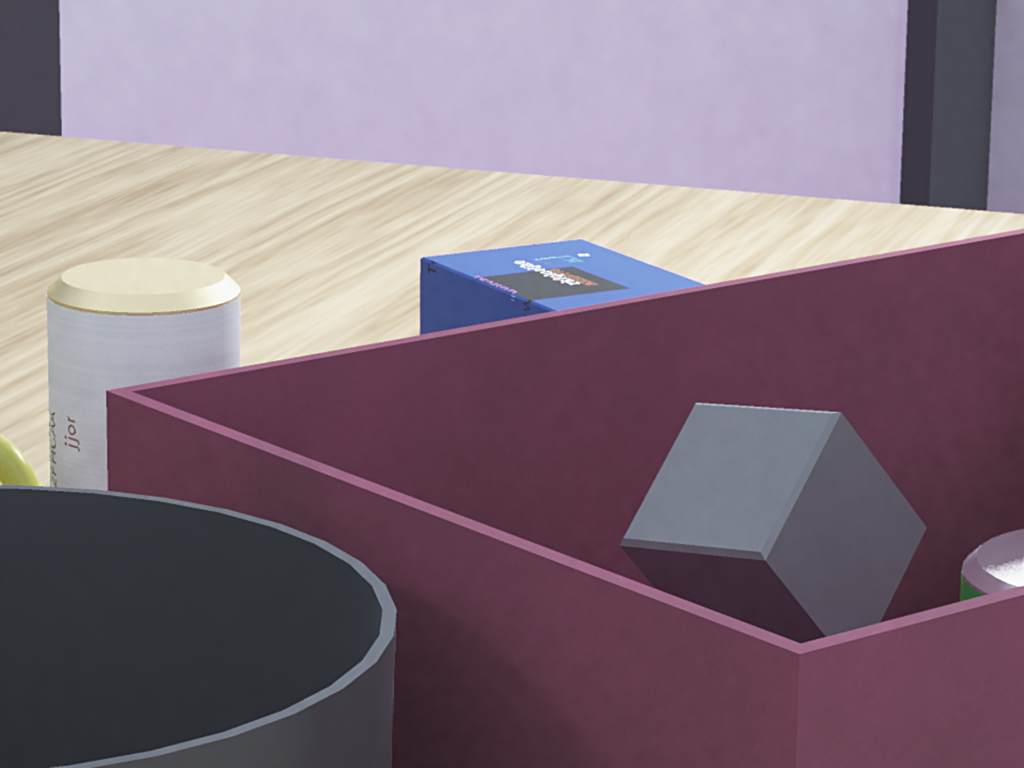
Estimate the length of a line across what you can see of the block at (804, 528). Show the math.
Real span: about 6.9 cm
Opposite edges: (665, 460), (902, 576)
Apparent span = sqrt((902 - 665)^2 + (576 - 460)^2) = 264 px
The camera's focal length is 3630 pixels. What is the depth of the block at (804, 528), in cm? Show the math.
Distance from the camera = focal length * real span / apparent span = 3630 * 6.9 / 264 = 94.9 cm
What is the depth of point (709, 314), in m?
1.05
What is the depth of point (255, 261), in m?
1.62
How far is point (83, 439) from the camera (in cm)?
98.6
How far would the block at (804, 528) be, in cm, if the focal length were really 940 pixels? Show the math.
Distance from the camera = focal length * real span / apparent span = 940 * 6.9 / 264 = 24.6 cm
